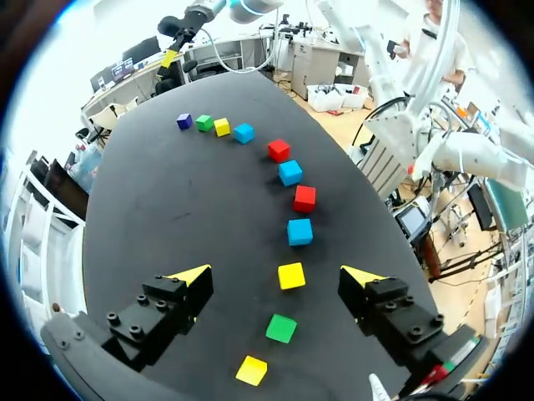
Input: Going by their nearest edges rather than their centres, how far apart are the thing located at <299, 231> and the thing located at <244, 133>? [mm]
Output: 209
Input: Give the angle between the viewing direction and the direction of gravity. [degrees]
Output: 30
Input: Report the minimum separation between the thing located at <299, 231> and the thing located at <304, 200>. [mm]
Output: 25
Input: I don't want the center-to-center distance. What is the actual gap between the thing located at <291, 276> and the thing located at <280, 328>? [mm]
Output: 34
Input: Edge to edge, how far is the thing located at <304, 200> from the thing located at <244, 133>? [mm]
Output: 164
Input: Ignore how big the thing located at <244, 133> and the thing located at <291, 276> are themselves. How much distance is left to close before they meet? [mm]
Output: 264
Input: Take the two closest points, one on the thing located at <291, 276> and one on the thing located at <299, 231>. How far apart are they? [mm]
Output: 31
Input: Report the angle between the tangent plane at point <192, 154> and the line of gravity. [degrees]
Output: 90
